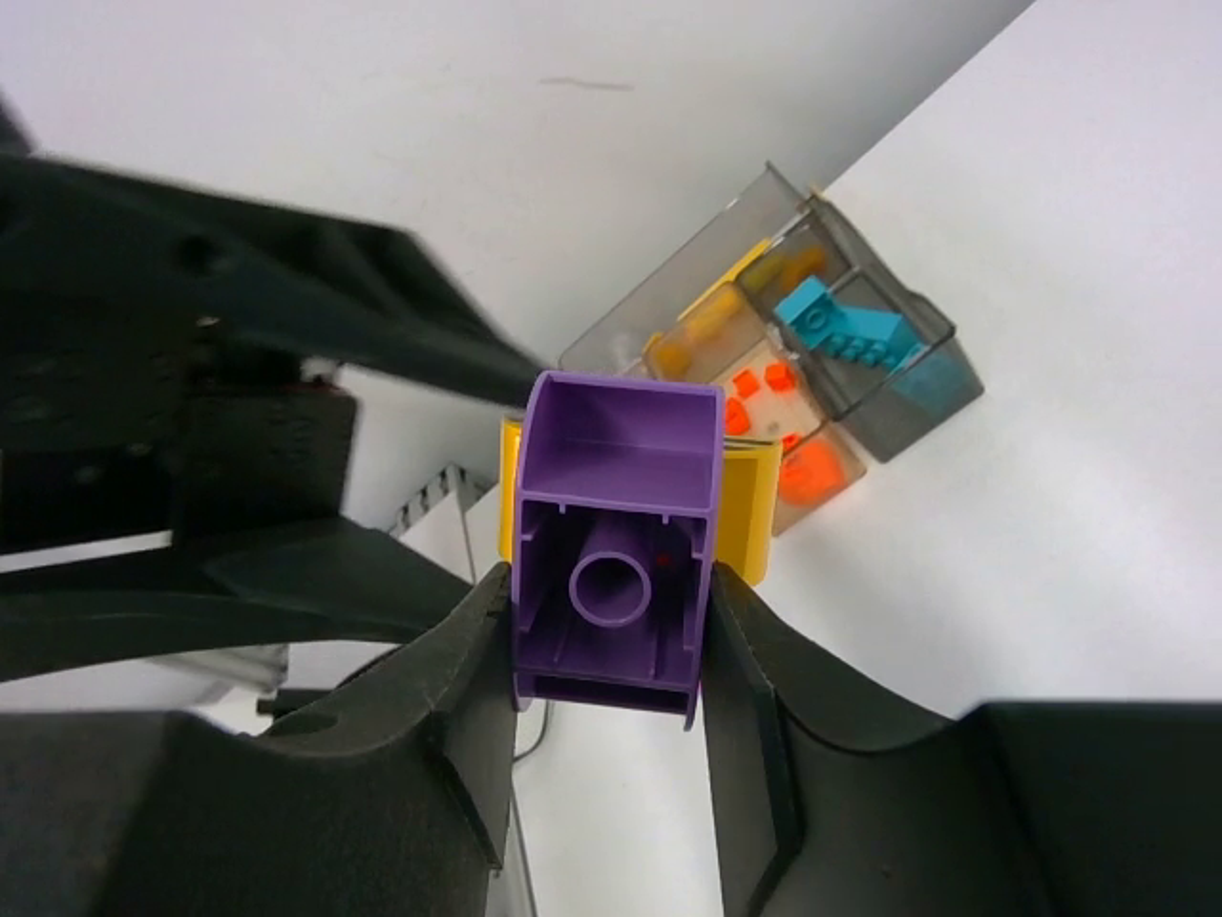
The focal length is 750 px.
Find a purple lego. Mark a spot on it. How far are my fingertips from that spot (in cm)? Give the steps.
Where the fingertips would meet: pixel (610, 582), depth ~ 14.9 cm
Purple lego: pixel (621, 453), depth ~ 13.5 cm
Ahead = object depth - fingertip depth = 13.5 - 14.9 = -1.4 cm
Right of the fingertips ~ 0.2 cm
Down from the fingertips ~ -2.5 cm
Total distance = sqrt(ahead**2 + right**2 + down**2) = sqrt((-1.4)**2 + 0.2**2 + (-2.5)**2) = 2.9 cm
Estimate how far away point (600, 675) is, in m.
0.12
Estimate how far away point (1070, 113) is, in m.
0.48
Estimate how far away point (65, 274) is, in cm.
13.6
